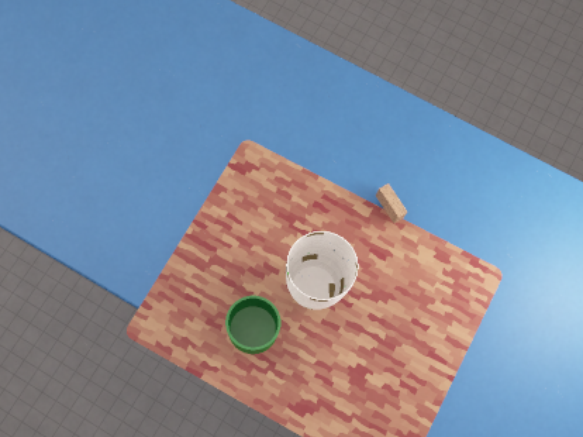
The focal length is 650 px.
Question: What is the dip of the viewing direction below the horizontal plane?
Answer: 70 deg

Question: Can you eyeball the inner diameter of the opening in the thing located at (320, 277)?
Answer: 3.8 inches

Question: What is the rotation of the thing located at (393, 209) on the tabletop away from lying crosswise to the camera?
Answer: 59 deg

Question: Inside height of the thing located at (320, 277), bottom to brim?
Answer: 5.0 inches

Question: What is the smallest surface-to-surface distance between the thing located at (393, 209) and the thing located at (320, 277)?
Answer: 4.9 inches

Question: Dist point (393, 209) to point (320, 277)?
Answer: 6.2 inches

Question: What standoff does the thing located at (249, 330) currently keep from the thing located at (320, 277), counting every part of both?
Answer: 1.2 inches

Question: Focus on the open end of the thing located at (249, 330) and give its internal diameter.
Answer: 2.9 inches

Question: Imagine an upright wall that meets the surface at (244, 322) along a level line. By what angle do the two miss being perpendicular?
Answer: 0 deg

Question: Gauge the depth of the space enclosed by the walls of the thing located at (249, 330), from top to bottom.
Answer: 2.0 inches

